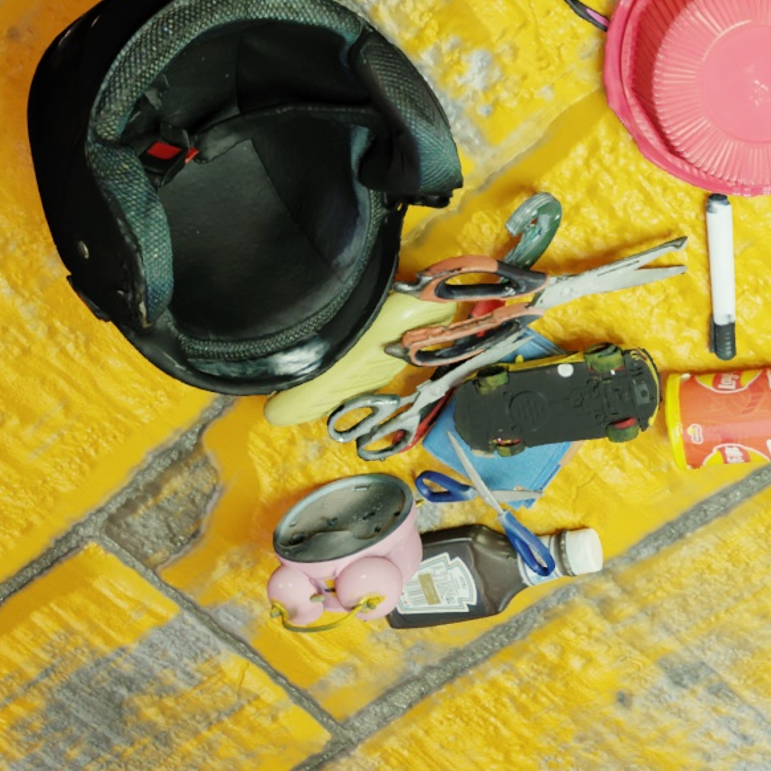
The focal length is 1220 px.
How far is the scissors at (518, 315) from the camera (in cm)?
84.1
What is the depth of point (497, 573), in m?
0.999
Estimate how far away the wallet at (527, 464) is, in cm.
94.2
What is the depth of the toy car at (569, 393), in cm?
88.9
